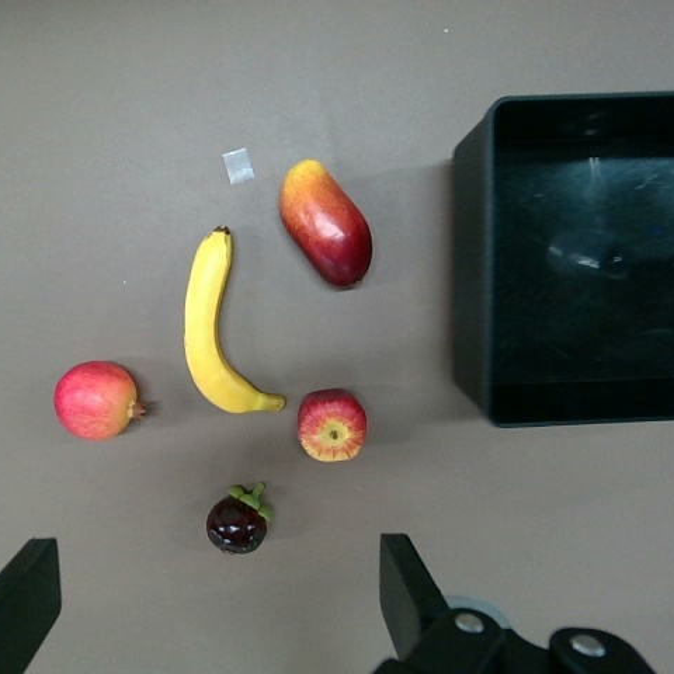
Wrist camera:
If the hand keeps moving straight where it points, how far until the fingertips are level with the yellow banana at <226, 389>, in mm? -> 370 mm.
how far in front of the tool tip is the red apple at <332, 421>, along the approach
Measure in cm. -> 33.8 cm.
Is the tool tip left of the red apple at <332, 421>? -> Yes.
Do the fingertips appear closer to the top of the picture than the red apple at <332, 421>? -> No.
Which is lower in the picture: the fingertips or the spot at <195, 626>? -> The spot at <195, 626>.
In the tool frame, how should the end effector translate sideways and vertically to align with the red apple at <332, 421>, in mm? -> 79 mm right, 41 mm down.
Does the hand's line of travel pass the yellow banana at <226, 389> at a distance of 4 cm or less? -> Yes.
